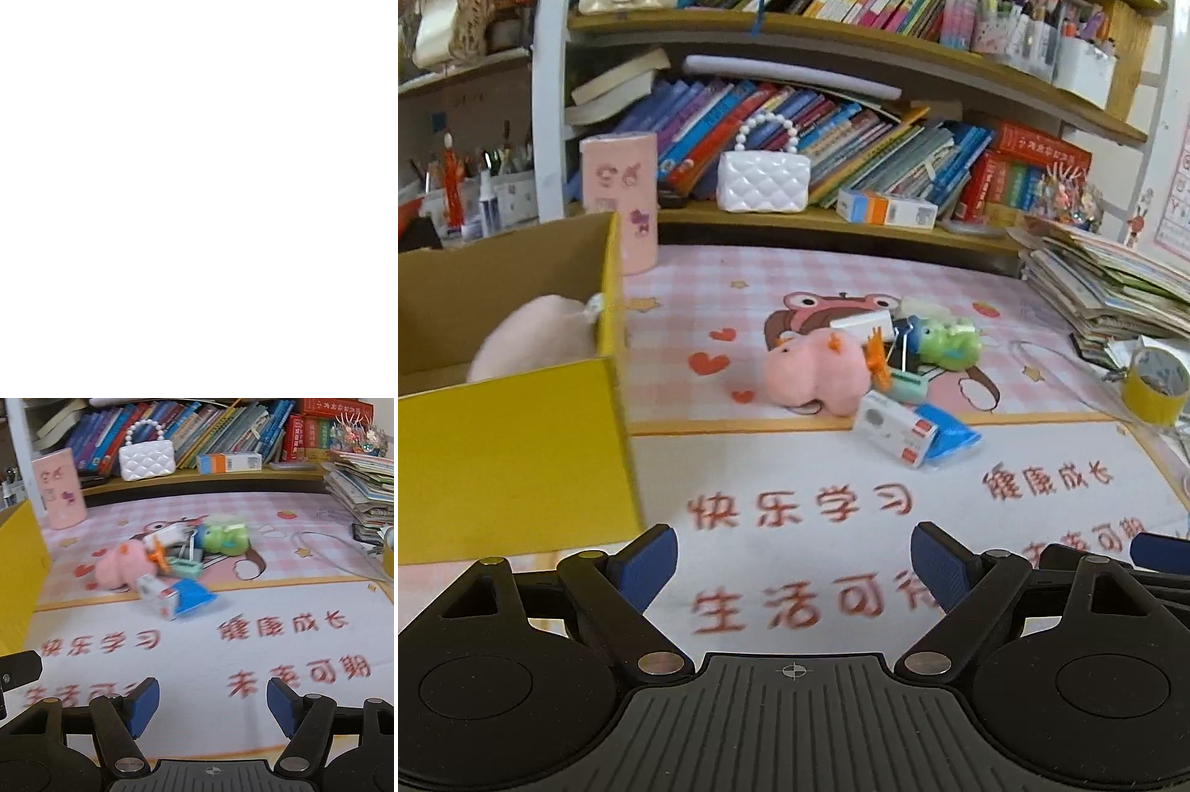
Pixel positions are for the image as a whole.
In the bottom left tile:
Find the distance between the blue packet located at x=193, y=595 and the camera. Tell me briefly.
=> The camera is 11.1 inches from the blue packet located at x=193, y=595.
Q: distance between the green plush toy located at x=225, y=537 and the point at x=182, y=493? Tell me briefly.
=> The distance is about 12.7 inches.
How far is the point at x=246, y=471 from the pink plush toy located at x=119, y=569? Tell me briefly.
=> roughly 16.6 inches
Range to the point at x=5, y=762? Tell me briefly.
=> Looks like 1.8 inches.
Could you figure out which of the point at x=317, y=700 and the green plush toy located at x=225, y=537 is farther away? Tell me briefly.
=> The green plush toy located at x=225, y=537 is more distant.
Distance of the pink plush toy located at x=119, y=569 from the lens? Tell me briefly.
=> The camera is 12.5 inches from the pink plush toy located at x=119, y=569.
